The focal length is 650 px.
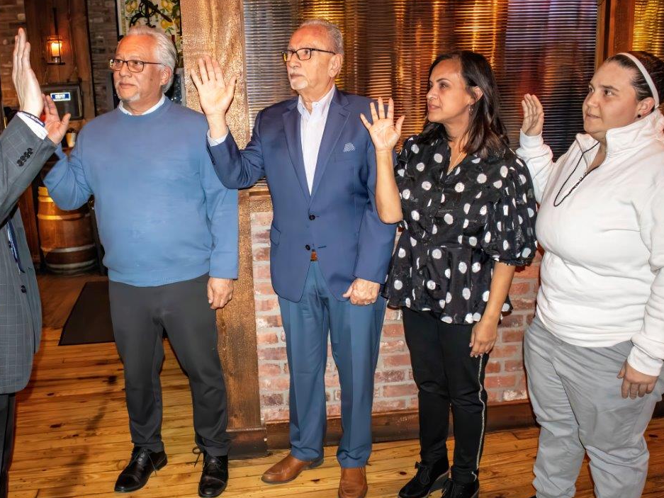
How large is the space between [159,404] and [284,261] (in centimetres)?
93

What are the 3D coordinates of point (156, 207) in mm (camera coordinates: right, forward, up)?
(-691, 2512, 162)

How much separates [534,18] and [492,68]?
0.28 metres

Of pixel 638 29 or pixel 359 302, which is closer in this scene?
pixel 359 302

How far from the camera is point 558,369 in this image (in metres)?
2.31

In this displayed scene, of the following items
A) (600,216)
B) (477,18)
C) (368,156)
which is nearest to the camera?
(600,216)

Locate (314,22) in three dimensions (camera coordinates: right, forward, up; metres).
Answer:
(-0.07, 2.44, 0.85)

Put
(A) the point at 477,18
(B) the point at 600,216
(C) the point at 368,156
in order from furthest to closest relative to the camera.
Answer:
(A) the point at 477,18 > (C) the point at 368,156 > (B) the point at 600,216

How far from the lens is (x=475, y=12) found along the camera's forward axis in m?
2.92

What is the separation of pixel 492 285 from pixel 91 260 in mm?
5176

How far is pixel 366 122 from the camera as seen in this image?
234cm

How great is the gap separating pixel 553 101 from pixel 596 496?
1713 mm

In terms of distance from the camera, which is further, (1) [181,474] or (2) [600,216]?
(1) [181,474]

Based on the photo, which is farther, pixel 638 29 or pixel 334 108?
pixel 638 29

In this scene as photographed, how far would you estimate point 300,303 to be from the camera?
8.51ft

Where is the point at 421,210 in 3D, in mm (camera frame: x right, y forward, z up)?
(323, 2391, 139)

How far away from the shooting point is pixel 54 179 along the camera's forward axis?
249 centimetres

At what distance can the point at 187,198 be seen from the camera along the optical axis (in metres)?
2.57

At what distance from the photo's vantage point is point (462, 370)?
245cm

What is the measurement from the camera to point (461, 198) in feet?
7.57

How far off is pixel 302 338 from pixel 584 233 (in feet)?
3.75

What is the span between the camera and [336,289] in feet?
8.29

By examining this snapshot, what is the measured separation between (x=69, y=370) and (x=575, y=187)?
329 centimetres
